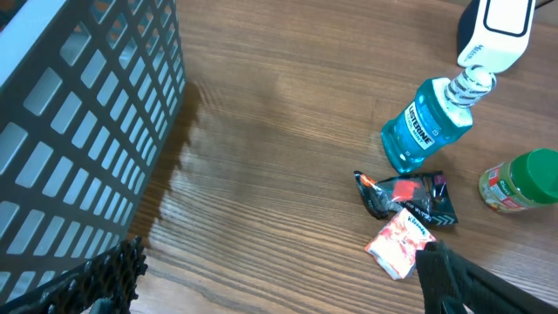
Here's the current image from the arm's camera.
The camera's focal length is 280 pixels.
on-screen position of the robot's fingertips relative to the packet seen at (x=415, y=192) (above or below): below
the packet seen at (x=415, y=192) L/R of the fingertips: right
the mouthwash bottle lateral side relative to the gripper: right
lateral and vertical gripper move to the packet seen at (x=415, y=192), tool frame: right: 7.2 in, down: 5.3 in
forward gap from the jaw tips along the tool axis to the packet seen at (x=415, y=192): 9.8 in
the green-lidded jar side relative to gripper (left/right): right
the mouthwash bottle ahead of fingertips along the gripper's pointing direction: 9.2 in
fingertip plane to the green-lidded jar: 9.0 in
